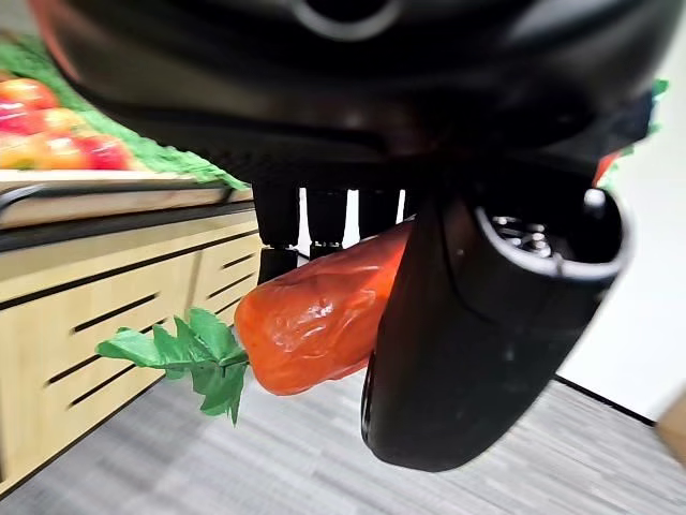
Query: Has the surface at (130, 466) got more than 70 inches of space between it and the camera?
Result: no
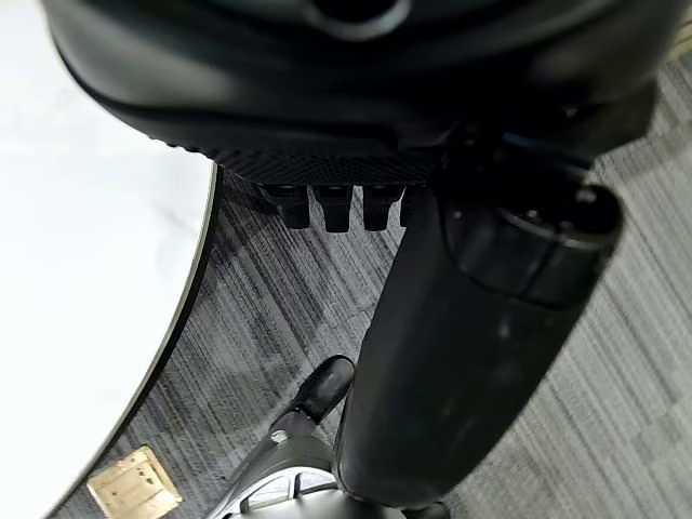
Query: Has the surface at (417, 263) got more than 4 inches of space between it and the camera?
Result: no
